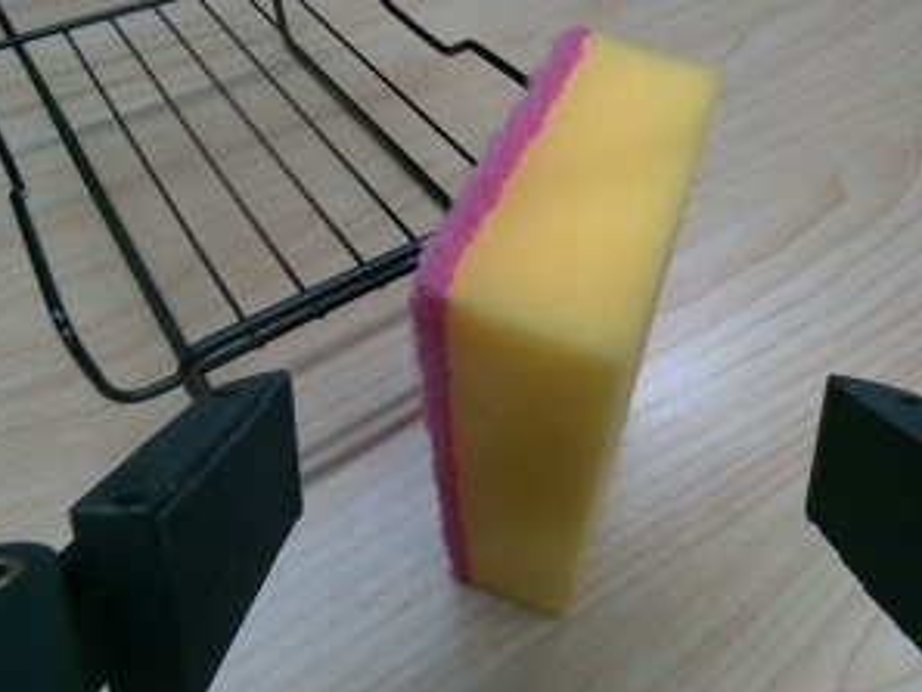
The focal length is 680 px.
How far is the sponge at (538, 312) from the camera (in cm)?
8.4
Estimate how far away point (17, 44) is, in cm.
25.5
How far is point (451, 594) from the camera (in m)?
0.171
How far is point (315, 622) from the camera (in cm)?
16.7
